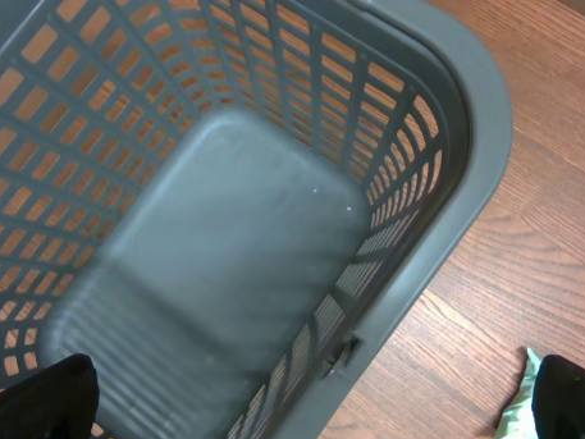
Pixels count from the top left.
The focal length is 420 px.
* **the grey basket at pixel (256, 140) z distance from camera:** 19 inches
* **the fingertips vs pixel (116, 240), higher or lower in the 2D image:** lower
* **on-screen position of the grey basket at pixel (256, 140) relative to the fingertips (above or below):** above
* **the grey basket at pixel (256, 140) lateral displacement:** left by 2 inches
